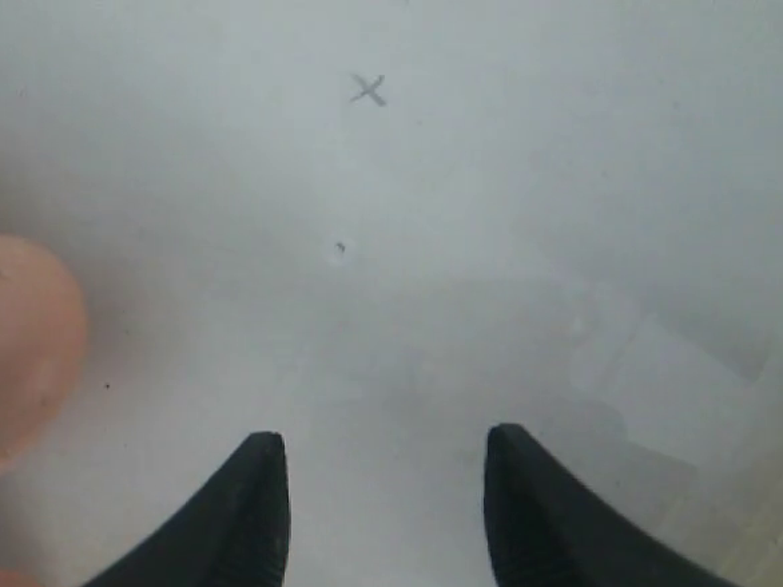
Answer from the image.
is the gripper right of the egg near (6, 353) Yes.
How far forward is the egg near (6, 353), measured from the fingertips along where the gripper points? Approximately 2.2 cm.
The egg near (6, 353) relative to the end effector axis, up/down, as seen from the wrist camera? Up 1.5 cm.
